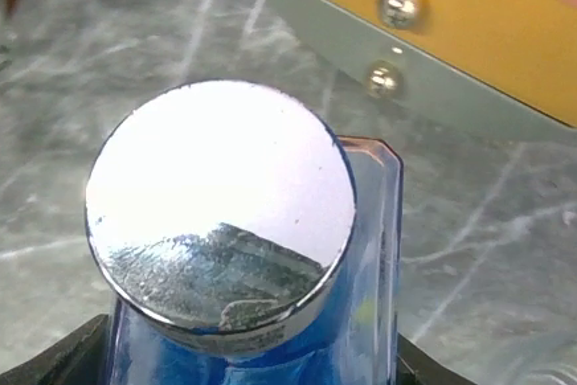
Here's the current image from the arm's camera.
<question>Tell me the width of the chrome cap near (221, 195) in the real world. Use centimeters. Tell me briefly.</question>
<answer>Around 3.9 cm across.</answer>
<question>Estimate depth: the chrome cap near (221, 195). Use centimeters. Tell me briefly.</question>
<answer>Somewhere near 8.4 cm.</answer>
